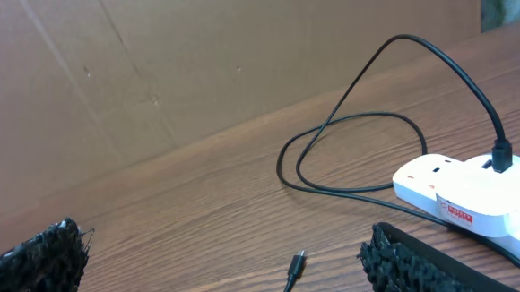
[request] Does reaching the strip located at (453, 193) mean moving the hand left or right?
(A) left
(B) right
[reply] B
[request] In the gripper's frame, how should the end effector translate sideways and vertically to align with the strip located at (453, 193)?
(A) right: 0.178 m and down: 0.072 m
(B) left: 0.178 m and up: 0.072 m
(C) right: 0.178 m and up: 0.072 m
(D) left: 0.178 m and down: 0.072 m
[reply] A
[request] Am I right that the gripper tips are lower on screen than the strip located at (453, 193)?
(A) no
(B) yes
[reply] B
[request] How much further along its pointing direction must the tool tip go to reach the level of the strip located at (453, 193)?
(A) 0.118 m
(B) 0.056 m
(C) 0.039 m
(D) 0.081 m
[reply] A
